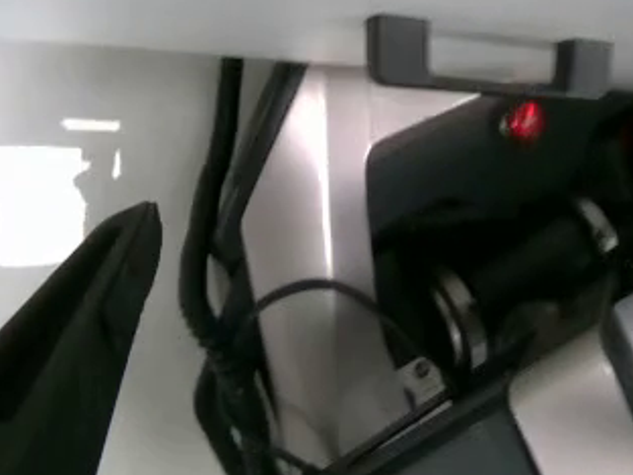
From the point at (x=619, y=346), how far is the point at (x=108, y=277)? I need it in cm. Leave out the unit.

21.4

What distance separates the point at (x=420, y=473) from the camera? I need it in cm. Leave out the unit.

25.7

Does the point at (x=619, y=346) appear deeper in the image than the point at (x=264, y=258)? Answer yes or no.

no

